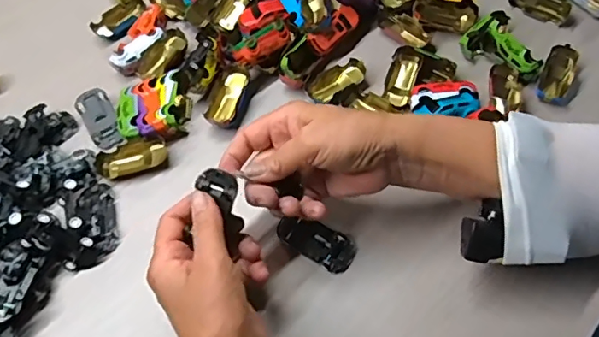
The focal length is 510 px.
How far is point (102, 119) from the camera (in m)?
0.499
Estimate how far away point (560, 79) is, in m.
0.488
